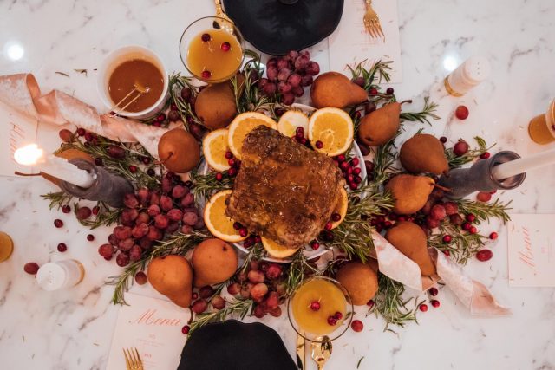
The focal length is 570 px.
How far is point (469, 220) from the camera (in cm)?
80.4
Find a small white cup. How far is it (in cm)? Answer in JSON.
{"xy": [120, 60], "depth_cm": 77.3}
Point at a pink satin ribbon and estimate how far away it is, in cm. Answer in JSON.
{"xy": [445, 273], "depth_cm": 77.2}
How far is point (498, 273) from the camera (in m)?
0.818
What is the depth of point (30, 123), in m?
0.809
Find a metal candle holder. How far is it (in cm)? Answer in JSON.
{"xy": [480, 177], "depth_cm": 72.5}
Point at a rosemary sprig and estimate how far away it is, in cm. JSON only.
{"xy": [146, 256], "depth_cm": 77.7}
